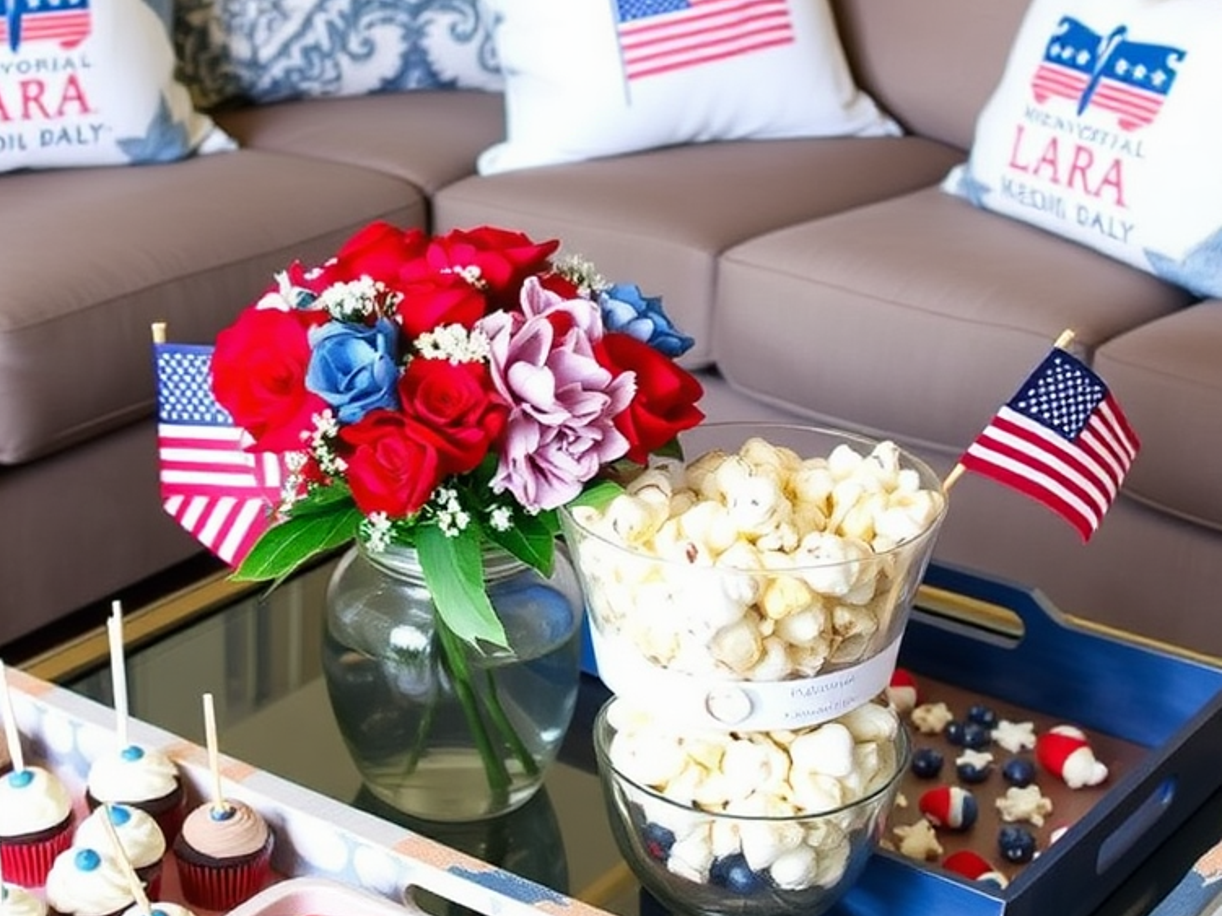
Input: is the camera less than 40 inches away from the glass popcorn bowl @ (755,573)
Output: No
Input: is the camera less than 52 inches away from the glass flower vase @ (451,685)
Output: No
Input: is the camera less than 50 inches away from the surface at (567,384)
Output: No
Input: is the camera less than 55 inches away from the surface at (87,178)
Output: No
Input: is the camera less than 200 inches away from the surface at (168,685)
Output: Yes
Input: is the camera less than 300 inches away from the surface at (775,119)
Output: Yes
